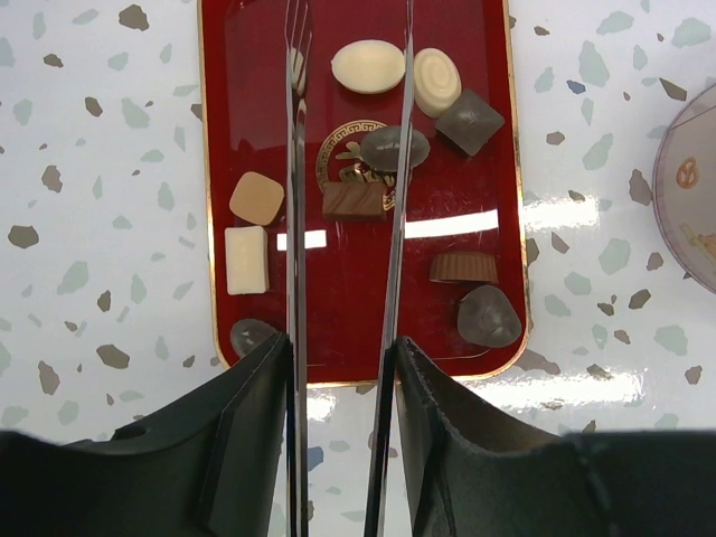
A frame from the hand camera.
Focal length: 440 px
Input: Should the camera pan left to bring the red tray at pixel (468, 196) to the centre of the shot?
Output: no
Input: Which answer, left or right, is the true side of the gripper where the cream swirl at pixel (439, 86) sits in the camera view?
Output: right
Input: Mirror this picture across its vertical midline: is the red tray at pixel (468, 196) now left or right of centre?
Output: left
